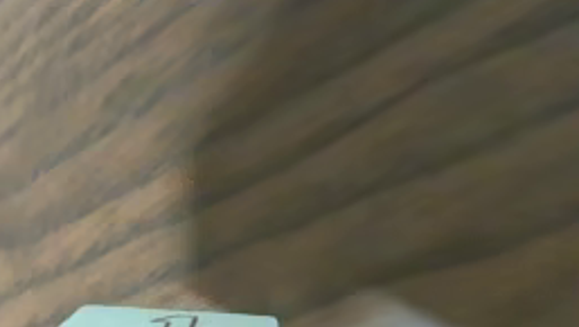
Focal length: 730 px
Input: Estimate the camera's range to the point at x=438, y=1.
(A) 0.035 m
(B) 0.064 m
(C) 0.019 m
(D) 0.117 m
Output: (D)
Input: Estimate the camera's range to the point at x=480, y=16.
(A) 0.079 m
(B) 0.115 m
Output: (B)
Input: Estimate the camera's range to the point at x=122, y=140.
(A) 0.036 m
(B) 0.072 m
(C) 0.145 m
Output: (C)
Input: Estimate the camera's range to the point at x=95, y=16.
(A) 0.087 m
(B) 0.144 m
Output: (B)
